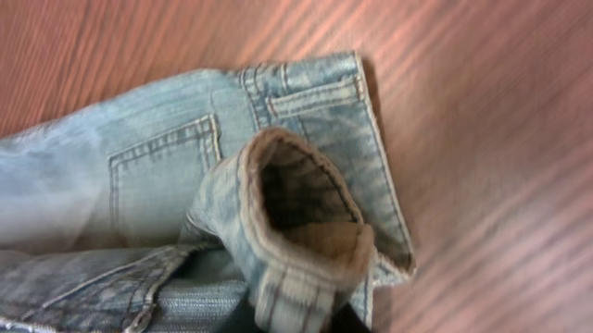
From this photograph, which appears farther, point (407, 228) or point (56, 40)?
point (56, 40)

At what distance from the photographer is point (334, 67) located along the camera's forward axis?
16.5cm

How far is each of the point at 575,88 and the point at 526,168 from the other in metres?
0.042

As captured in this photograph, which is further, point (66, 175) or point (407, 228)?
point (66, 175)

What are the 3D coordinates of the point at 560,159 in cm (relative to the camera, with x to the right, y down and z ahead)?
(13.1, -0.3, 14.6)

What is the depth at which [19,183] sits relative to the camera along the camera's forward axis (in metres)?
0.272

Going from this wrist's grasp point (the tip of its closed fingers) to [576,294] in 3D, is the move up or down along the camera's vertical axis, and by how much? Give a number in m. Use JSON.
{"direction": "down", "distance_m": 0.033}

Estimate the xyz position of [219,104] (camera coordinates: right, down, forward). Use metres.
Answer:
(-0.047, -0.039, 0.190)

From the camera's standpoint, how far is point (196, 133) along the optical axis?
19.9 centimetres

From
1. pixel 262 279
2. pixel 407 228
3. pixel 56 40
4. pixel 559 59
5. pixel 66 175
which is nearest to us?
pixel 262 279

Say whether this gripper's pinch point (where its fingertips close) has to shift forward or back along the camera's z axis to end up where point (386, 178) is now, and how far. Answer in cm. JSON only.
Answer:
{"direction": "forward", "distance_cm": 7.7}

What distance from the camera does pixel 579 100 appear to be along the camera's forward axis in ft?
0.455

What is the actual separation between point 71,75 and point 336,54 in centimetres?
20.8

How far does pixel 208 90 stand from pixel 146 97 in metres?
0.048

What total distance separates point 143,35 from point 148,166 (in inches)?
3.59

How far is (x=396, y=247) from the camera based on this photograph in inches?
7.01

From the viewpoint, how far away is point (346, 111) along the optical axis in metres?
0.168

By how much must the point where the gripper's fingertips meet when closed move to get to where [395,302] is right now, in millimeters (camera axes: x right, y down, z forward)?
(65, 52, 95)

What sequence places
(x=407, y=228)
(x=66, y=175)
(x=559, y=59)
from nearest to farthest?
(x=559, y=59) → (x=407, y=228) → (x=66, y=175)

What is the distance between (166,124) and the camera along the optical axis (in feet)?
0.673

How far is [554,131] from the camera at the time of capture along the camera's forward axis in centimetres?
14.4

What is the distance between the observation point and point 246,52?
0.603 ft

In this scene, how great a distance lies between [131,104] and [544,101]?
24.3 centimetres

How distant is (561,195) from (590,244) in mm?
29

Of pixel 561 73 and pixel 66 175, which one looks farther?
pixel 66 175

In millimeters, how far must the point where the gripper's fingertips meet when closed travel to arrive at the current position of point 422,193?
107

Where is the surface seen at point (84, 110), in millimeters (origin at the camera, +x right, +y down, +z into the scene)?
(-159, -42, 226)
